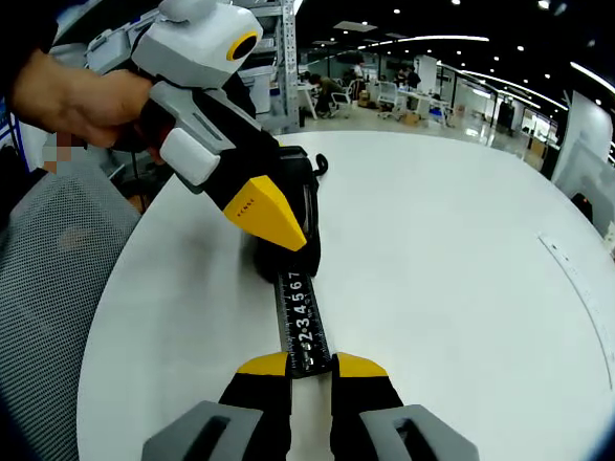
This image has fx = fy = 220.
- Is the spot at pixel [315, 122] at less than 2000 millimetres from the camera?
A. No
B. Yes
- A. No
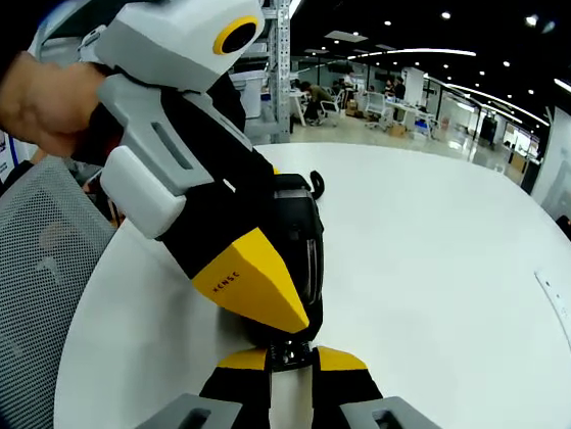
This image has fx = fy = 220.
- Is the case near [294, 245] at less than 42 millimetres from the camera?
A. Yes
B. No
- B. No
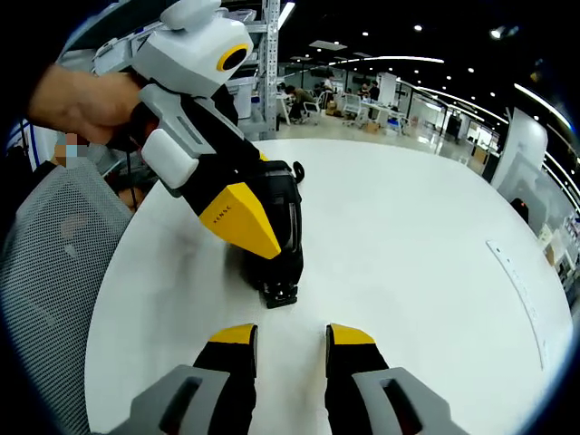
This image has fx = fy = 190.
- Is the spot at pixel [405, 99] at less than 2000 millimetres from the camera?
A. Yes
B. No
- B. No
